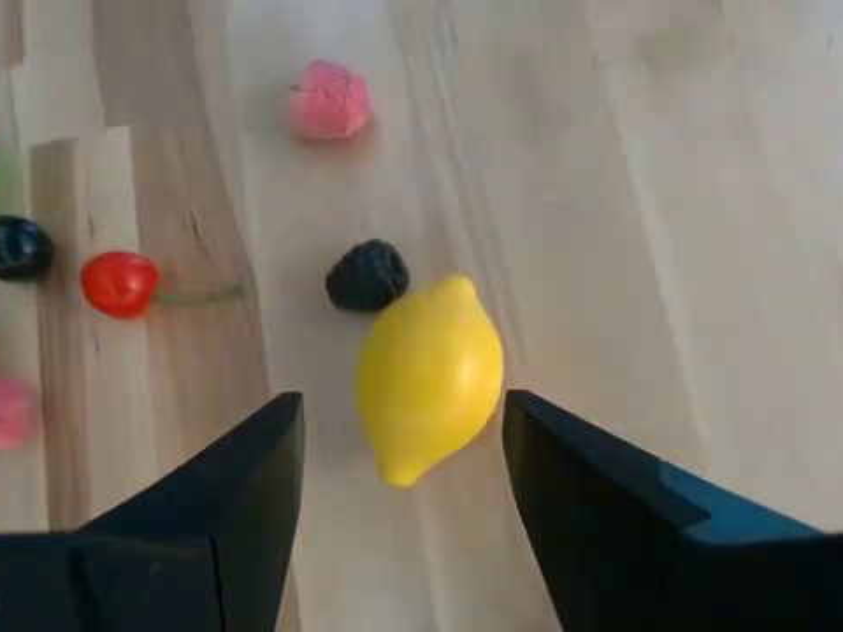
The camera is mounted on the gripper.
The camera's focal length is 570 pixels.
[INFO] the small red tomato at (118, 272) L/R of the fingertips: left
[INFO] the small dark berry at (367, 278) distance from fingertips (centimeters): 7.7
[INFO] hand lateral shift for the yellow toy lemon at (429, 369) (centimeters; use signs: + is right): +0.9
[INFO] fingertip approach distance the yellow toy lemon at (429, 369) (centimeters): 4.1
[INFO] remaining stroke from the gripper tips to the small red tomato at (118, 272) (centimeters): 8.7
